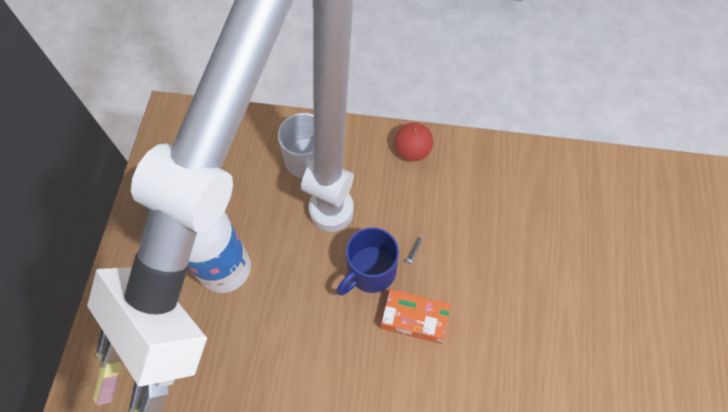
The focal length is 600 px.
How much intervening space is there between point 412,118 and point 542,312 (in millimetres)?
1135

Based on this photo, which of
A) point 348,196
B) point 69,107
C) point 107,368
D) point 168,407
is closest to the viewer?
point 107,368

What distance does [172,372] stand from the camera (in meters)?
0.521

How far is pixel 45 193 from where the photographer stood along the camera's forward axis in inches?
45.53

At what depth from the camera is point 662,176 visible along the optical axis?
106.0 centimetres

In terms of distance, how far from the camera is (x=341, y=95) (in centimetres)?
74.3

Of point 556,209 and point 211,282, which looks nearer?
point 211,282

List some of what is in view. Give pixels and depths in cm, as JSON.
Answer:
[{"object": "box", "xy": [415, 316], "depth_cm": 92.4}, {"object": "mug", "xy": [298, 142], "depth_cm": 108.9}]

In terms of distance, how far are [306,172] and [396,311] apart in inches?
9.93

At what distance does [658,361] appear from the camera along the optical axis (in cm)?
92.9

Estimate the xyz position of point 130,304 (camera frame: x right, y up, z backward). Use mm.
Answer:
(-204, -86, -526)

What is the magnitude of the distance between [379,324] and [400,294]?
6.2 centimetres

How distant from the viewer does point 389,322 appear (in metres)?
0.921

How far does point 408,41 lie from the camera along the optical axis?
212.2 centimetres

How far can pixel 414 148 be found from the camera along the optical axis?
1.026 meters

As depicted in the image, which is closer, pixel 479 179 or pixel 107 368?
pixel 107 368

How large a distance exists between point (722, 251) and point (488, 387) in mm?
462

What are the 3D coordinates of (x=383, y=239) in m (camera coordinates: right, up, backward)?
(0.031, -0.054, -0.961)
